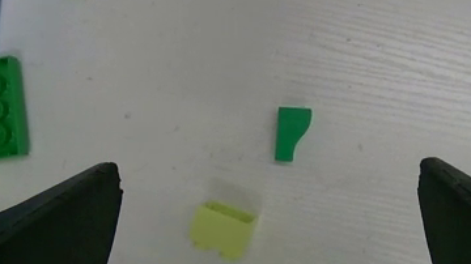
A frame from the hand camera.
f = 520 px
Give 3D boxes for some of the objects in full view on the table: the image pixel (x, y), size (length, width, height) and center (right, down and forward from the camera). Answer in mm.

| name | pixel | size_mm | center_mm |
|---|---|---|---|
| green toy block | [228, 230] | [33, 25, 30] | [-5, 56, 304] |

